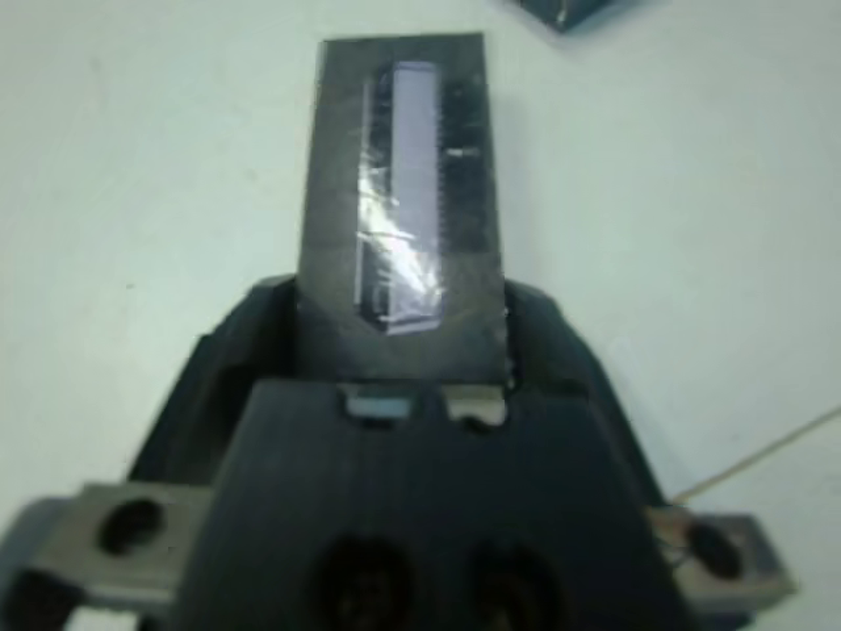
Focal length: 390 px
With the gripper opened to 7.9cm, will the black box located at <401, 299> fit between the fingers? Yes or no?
yes
